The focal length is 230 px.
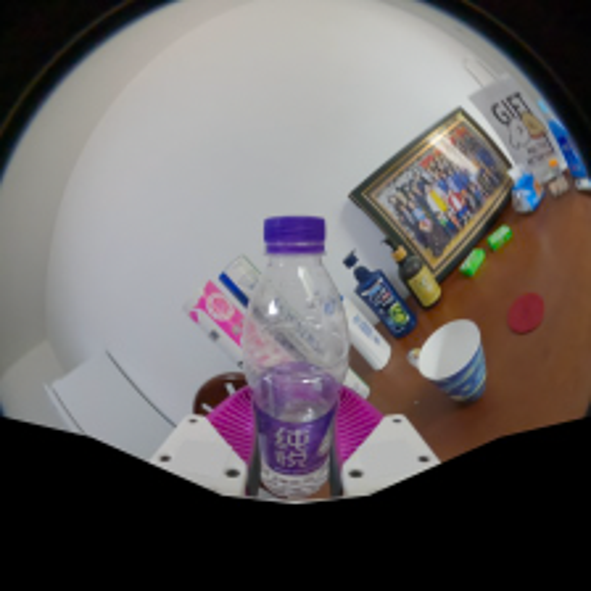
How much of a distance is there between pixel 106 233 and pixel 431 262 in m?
1.244

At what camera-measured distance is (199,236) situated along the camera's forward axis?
688 mm

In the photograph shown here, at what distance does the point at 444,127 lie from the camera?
45.1cm

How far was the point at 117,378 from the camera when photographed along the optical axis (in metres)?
0.949

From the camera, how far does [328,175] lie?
59.5 cm

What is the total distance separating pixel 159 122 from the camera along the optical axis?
0.579 metres

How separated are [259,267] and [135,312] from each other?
0.614 metres

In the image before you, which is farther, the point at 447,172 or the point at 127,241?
the point at 127,241

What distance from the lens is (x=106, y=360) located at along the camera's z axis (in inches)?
37.20

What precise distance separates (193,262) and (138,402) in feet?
3.126

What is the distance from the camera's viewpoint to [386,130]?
52.9 cm

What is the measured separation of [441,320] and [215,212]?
0.696 meters

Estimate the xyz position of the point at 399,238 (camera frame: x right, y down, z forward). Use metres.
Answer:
(0.267, -0.144, 0.545)

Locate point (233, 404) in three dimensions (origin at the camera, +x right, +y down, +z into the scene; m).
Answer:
(-0.032, 0.055, 0.103)

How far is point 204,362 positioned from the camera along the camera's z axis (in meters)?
0.815

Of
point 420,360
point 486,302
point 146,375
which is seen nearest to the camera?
point 420,360

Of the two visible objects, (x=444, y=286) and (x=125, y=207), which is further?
(x=125, y=207)
